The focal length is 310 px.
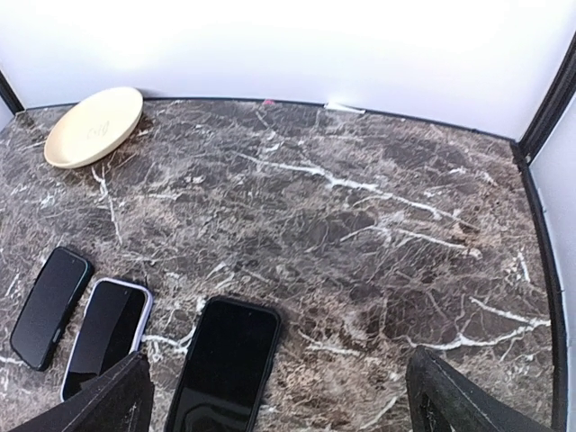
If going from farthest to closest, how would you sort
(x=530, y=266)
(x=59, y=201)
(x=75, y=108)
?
(x=75, y=108), (x=59, y=201), (x=530, y=266)

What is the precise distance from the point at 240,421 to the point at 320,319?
0.395 ft

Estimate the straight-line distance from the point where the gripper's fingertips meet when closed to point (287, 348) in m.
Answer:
0.184

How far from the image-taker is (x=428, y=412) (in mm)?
79

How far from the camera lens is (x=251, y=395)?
234 millimetres

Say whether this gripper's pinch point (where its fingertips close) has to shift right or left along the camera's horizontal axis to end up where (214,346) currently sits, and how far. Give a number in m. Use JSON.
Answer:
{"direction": "left", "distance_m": 0.059}

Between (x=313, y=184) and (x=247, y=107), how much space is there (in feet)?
0.616

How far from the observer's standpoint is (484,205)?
0.335m

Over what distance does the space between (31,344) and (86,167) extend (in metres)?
0.280

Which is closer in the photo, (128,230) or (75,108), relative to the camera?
(128,230)

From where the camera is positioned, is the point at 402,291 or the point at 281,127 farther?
the point at 281,127

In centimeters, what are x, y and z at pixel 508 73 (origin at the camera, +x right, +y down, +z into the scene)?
(34.4, -21.5, 34.0)

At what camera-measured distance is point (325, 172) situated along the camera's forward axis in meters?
0.378

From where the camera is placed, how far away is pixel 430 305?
0.902 feet

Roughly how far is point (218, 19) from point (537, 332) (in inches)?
22.95

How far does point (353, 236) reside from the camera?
325mm

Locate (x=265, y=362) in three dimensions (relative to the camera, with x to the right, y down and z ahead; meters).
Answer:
(-0.013, 0.127, 0.250)

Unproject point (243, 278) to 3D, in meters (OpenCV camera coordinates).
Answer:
(-0.037, 0.063, 0.307)

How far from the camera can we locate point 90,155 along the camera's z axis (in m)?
0.399

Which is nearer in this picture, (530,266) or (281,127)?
(530,266)

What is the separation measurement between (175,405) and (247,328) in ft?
0.333

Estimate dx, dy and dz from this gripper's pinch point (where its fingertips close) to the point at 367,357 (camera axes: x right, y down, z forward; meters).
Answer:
(0.080, 0.077, 0.160)

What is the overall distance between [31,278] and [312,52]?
510 millimetres

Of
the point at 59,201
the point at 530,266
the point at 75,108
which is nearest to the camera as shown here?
the point at 530,266

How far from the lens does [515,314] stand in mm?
255

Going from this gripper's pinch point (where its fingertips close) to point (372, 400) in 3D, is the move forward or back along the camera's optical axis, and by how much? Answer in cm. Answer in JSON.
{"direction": "forward", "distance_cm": 13.7}

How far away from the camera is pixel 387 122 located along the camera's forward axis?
0.426 metres
